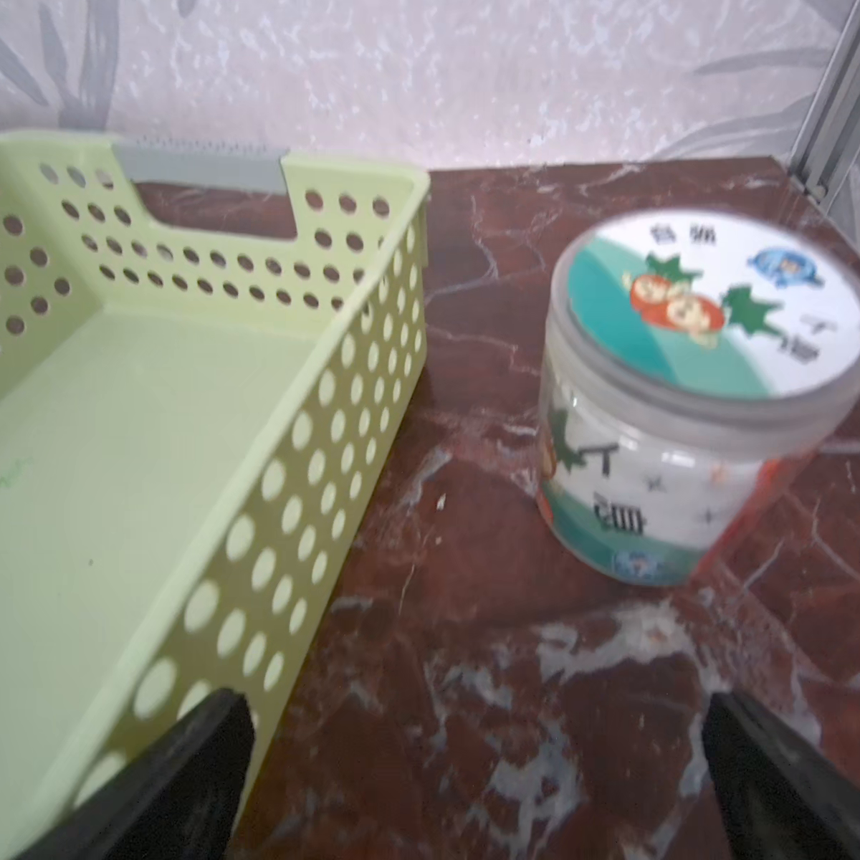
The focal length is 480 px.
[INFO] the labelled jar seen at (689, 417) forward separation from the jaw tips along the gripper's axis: 39 mm
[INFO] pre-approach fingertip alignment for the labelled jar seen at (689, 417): 48 mm to the right, then 41 mm up
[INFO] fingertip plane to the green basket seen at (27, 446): 124 mm
